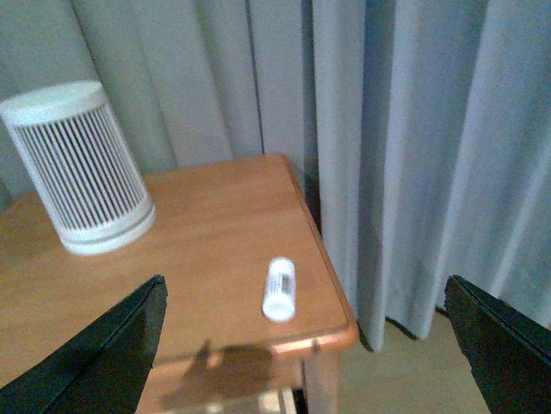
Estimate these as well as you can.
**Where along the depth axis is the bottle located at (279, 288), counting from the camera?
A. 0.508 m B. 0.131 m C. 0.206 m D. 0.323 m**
D.

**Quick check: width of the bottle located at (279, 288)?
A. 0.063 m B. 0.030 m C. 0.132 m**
B.

